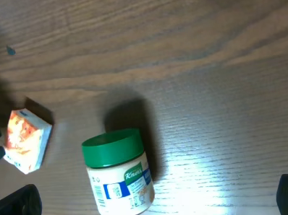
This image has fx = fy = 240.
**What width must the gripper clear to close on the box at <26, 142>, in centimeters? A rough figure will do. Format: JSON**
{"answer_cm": 5}

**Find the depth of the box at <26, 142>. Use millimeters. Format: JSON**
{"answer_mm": 299}

